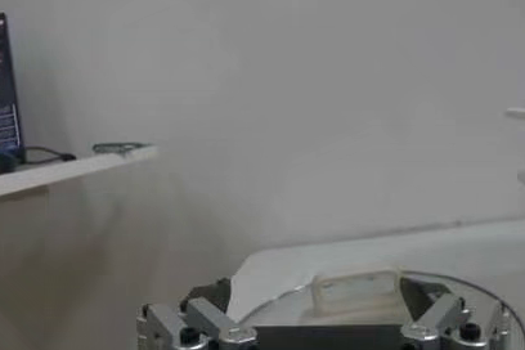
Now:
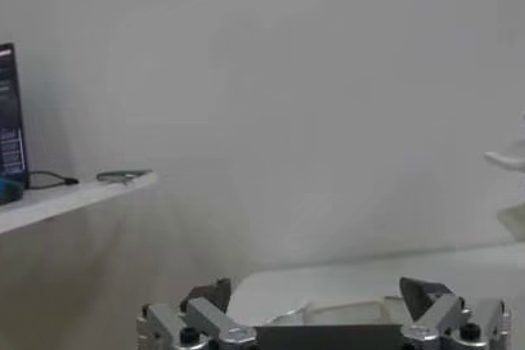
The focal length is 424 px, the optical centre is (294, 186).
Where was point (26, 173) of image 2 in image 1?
[21, 148]
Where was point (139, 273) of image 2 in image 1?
[140, 253]
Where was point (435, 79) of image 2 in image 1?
[447, 45]
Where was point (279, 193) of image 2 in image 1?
[284, 168]
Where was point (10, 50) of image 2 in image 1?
[3, 21]
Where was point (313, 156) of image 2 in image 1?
[319, 129]
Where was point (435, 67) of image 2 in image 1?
[447, 33]
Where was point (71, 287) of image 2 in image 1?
[71, 269]
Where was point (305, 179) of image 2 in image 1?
[311, 153]
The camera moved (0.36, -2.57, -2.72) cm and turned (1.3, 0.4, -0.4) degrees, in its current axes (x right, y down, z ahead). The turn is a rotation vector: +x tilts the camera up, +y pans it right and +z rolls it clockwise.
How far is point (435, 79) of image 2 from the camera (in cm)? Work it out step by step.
Same point in image 1: (447, 45)
Lens distortion: small
Without the rotation = (447, 45) rotated by (-1.3, -0.4, 0.4) degrees = (444, 57)
Shift in y = 57 - 79 = -22 px
Pixels from centre = 57 - 186 = -129 px
Depth = (focal length * move down - pixels from centre * move ahead) / shift = (424 * (-2.57) - (-129) * (-2.72)) / (-22) = (-1089.68 - 350.88) / (-22) = -1440.56 / (-22) = 65.5 cm
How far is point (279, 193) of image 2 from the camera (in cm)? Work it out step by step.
Same point in image 1: (284, 168)
Lens distortion: small
Without the rotation = (284, 168) rotated by (-1.3, -0.4, 0.4) degrees = (281, 178)
Shift in y = 178 - 193 = -15 px
Pixels from centre = 178 - 186 = -8 px
Depth = (focal length * move down - pixels from centre * move ahead) / shift = (424 * (-2.57) - (-8) * (-2.72)) / (-15) = (-1089.68 - 21.76) / (-15) = -1111.44 / (-15) = 74.1 cm
